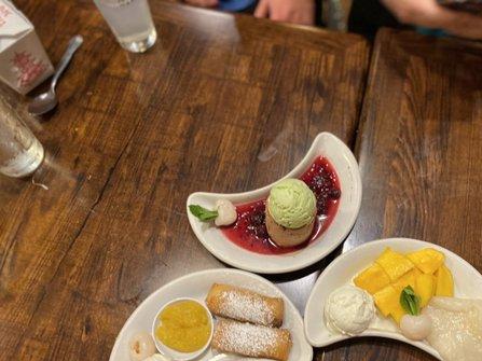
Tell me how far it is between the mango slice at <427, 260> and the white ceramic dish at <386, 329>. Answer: about 0.087 meters
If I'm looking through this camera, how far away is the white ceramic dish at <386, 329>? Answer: about 0.740 meters
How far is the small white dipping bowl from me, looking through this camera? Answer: about 0.726 meters
